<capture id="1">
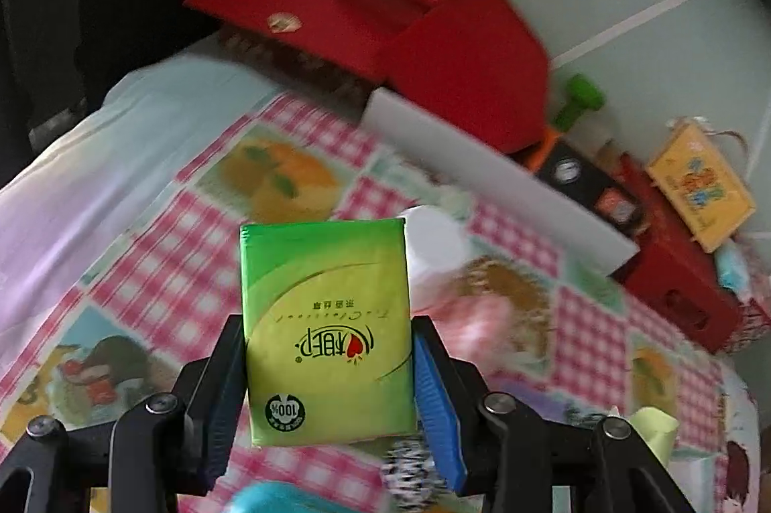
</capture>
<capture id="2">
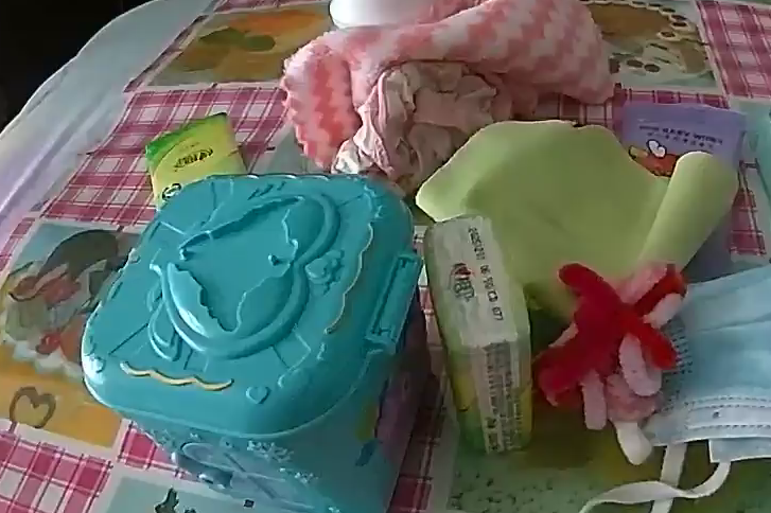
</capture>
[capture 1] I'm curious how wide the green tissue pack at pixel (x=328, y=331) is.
The breadth of the green tissue pack at pixel (x=328, y=331) is about 4.4 cm.

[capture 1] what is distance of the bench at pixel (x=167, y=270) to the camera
The z-distance from the camera to the bench at pixel (x=167, y=270) is 28.0 cm.

